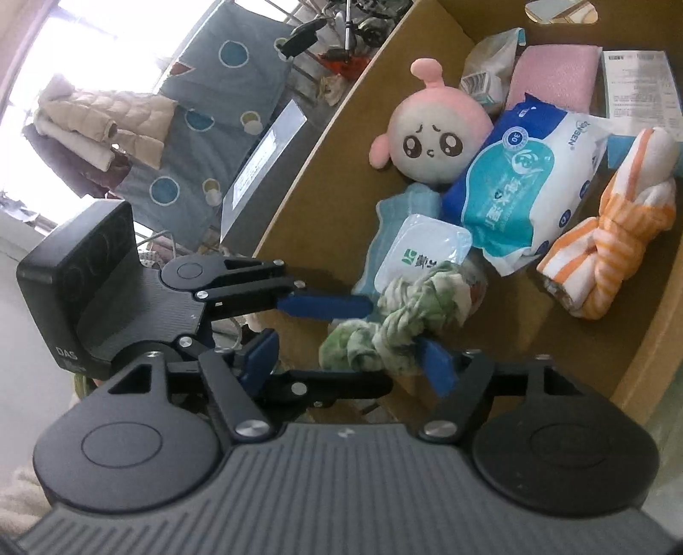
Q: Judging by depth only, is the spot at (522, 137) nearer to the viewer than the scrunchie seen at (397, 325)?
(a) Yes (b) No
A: b
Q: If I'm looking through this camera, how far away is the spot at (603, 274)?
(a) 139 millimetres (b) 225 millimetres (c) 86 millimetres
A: a
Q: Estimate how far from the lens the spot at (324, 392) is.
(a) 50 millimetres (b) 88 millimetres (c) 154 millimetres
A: c
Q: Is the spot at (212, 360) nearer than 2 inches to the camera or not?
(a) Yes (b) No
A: b
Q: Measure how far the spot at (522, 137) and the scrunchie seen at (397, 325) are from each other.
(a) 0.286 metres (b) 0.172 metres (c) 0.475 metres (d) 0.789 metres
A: b
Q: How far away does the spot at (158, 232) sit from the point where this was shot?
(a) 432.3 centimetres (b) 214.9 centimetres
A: b
